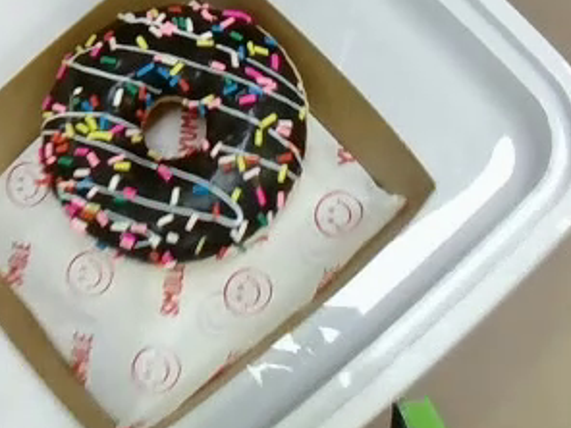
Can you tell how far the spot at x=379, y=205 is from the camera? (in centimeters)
It's roughly 25.0 cm from the lens.

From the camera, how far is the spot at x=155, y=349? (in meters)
Roughly 0.244 m from the viewpoint.

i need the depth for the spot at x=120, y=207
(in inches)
The camera is 8.7 in from the spot at x=120, y=207.

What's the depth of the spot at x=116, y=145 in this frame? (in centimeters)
I'd estimate 22.3 cm.

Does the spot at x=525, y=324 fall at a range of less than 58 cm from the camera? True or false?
true

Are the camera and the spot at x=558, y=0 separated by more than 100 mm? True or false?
true

